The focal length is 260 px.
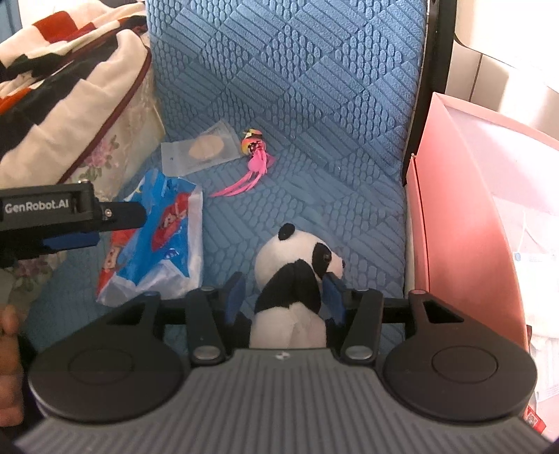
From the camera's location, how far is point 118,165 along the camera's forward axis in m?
0.295

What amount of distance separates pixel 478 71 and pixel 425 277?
1.178 metres

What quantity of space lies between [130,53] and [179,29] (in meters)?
0.080

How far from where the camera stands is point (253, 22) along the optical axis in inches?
9.36

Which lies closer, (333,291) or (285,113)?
(333,291)

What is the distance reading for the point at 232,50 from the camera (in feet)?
0.885

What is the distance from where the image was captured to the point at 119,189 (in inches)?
11.45

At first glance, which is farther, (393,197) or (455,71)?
(455,71)

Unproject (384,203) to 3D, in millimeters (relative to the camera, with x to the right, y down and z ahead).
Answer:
(111, -11, 269)

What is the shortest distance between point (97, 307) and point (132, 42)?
353mm

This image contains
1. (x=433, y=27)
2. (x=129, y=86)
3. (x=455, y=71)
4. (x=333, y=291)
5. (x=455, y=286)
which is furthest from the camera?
(x=455, y=71)

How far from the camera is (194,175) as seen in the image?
31.3 centimetres

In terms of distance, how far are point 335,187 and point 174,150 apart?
233 mm

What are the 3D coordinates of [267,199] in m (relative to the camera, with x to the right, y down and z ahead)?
(-0.018, -0.016, 0.279)

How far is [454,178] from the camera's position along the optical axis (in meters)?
0.159

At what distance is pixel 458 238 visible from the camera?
0.140 meters

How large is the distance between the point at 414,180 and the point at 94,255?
0.368 metres

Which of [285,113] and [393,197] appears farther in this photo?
[285,113]

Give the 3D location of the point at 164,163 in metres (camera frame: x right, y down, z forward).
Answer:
(-0.164, -0.068, 0.320)

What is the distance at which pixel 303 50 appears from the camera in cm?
25.0

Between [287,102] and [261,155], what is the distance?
7.8cm

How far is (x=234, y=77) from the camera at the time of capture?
0.971 ft

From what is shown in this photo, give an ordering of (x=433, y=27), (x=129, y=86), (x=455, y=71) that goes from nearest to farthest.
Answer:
(x=433, y=27), (x=129, y=86), (x=455, y=71)
